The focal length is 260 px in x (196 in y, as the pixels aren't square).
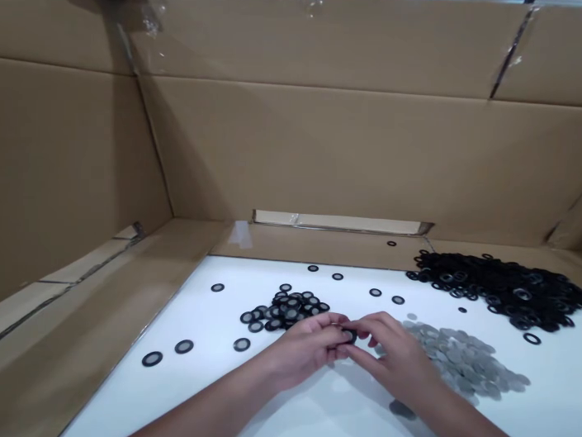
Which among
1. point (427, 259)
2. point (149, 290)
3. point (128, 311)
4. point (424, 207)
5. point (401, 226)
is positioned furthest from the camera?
point (401, 226)

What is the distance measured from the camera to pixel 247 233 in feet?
2.327

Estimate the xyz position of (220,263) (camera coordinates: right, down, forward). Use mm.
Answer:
(-152, 130, 592)

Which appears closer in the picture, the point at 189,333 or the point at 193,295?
the point at 189,333

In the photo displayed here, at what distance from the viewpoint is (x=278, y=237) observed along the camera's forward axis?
699mm

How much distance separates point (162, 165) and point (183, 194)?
0.108m

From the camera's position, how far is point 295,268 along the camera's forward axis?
0.575 m

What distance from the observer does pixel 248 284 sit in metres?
0.527

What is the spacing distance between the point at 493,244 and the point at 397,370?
643 mm

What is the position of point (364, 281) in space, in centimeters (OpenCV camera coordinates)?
(15.7, 17.6, 53.4)

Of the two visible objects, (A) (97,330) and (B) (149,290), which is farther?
(B) (149,290)

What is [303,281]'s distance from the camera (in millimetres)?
535

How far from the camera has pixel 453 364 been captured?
1.144 feet

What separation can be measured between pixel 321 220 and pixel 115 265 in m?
0.523

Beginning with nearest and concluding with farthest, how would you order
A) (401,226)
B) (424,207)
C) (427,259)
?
(427,259)
(424,207)
(401,226)

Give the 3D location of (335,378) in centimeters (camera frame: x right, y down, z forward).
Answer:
(6.1, 28.3, 34.3)

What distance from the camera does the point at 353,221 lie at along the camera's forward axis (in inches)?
31.59

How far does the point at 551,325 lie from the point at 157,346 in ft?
2.154

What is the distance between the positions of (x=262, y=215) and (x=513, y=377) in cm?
69.5

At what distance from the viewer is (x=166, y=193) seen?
751mm

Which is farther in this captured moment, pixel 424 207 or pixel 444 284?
pixel 424 207

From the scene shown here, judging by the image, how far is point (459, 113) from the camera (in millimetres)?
502

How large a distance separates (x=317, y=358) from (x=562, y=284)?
56.2 centimetres
